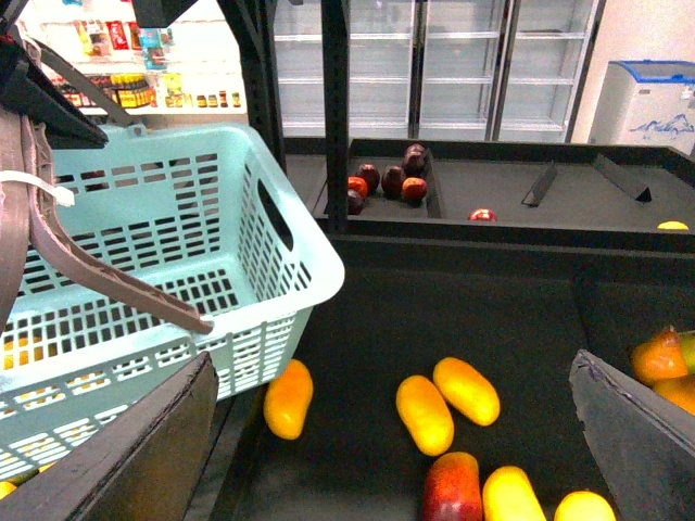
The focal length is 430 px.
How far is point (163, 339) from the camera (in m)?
0.272
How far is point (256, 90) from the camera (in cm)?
75.0
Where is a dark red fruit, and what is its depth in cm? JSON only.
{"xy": [394, 176], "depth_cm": 118.6}
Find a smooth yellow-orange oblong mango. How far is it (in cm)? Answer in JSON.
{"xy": [290, 391], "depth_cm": 60.5}
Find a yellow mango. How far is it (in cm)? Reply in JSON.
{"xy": [424, 411], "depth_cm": 57.8}
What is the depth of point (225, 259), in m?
0.578
